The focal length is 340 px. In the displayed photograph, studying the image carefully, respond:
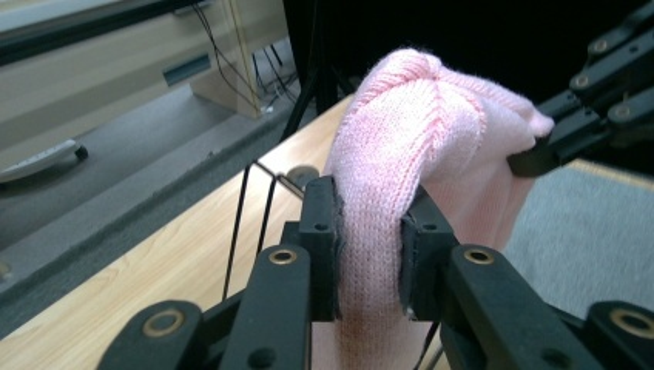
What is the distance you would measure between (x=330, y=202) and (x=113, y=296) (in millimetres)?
383

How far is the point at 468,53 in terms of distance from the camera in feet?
3.962

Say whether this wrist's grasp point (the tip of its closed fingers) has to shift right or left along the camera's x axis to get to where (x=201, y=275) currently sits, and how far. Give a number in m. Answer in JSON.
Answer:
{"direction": "left", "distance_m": 0.153}

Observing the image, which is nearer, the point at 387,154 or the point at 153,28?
the point at 387,154

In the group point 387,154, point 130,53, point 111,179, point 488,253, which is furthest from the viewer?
point 111,179

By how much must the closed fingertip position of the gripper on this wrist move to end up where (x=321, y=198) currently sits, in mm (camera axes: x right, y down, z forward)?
(-11, -4, -20)

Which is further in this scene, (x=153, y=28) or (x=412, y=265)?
(x=153, y=28)

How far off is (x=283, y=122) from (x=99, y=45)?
2.679 ft

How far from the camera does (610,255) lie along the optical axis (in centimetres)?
35.7

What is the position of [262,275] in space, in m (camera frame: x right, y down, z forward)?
(-0.013, 0.018, 0.067)

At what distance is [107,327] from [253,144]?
50.73 inches

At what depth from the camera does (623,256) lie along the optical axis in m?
0.355

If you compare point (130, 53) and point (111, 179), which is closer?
point (130, 53)

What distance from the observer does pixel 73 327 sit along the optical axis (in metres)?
0.343

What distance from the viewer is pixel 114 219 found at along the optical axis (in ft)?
4.182

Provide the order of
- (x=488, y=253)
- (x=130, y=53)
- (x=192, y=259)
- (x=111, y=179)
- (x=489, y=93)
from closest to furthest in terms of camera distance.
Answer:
1. (x=488, y=253)
2. (x=489, y=93)
3. (x=192, y=259)
4. (x=130, y=53)
5. (x=111, y=179)

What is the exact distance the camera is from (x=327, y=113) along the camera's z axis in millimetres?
616

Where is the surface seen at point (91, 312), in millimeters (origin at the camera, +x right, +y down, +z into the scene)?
(-252, 136, 354)

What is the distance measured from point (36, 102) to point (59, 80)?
0.307ft

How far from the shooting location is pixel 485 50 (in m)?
1.168

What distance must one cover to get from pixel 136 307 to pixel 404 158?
1.223 ft

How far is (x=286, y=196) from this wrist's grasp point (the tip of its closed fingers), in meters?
0.357

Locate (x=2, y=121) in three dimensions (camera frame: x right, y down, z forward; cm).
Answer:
(-96.0, -19.0, 98.3)

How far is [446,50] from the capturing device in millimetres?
1249

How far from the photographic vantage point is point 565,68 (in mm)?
1070

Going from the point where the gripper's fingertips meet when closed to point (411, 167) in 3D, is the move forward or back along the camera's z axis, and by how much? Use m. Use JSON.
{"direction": "back", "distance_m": 0.024}

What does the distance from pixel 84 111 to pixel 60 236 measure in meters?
0.480
